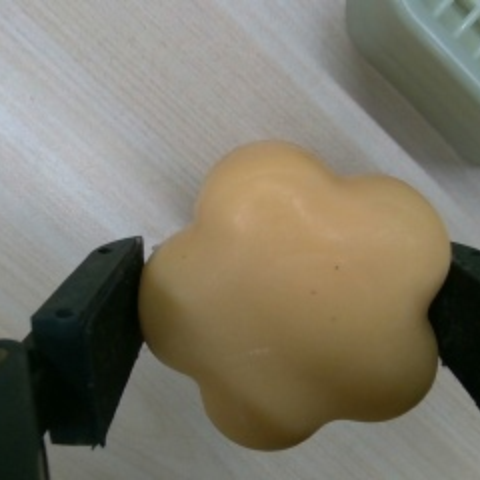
Q: teleop here, will the flower-shaped yellow soap seen at <289, 287> fit between the pads at 8 centimeters open?
A: Yes
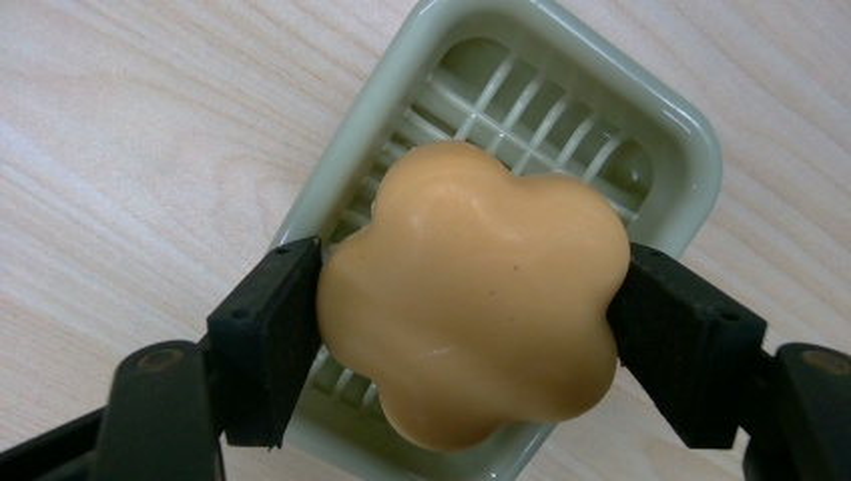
Q: teleop here, will the flower-shaped soap bar seen at <468, 285> fit between the pads at 8.5 centimeters open?
A: Yes
